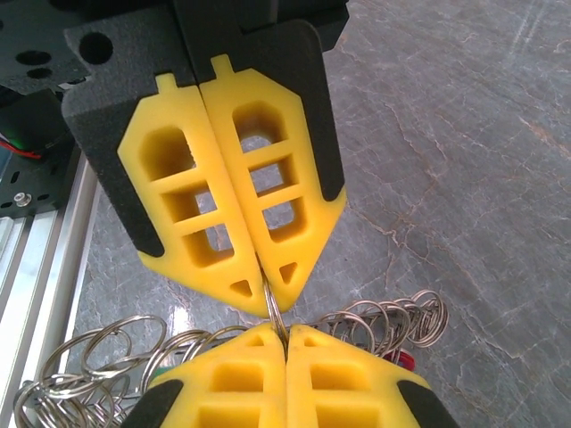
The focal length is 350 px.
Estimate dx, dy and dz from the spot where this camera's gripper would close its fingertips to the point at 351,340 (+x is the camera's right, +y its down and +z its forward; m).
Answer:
(0.038, 0.043, 0.118)

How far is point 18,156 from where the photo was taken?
353 mm

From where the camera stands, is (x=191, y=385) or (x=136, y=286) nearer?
(x=191, y=385)

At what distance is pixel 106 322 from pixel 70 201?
13.7 centimetres

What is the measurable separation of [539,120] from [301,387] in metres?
0.34

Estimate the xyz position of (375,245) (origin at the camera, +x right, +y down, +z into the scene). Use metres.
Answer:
(0.063, 0.025, 0.255)

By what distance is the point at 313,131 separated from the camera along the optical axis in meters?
0.08

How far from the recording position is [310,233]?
0.09 meters

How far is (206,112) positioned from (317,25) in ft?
0.18

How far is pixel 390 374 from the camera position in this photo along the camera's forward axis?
0.07 m

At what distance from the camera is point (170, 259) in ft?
0.27

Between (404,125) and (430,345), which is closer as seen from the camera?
(430,345)

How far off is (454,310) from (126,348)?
0.721ft

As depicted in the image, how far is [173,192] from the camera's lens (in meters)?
0.08

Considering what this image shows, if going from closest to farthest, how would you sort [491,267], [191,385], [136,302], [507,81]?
[191,385], [491,267], [136,302], [507,81]

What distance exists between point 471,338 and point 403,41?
0.33 m

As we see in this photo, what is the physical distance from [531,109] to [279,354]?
13.60 inches

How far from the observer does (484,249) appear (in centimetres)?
24.2

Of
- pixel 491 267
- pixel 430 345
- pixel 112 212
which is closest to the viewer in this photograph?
pixel 430 345

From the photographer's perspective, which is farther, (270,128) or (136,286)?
(136,286)

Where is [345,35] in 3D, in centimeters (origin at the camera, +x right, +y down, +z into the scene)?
(6.8, -21.2, 41.8)

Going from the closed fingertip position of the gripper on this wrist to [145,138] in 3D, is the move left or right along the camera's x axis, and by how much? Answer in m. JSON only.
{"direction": "left", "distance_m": 0.031}

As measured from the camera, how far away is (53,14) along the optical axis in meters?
0.07

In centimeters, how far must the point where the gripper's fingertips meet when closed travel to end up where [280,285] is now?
1.6

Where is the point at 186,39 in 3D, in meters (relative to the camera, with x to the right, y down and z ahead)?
(-0.020, -0.034, 0.069)

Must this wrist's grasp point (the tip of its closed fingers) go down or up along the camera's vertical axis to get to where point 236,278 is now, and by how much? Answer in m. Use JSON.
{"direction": "up", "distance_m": 0.018}

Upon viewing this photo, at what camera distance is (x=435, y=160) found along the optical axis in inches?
11.49
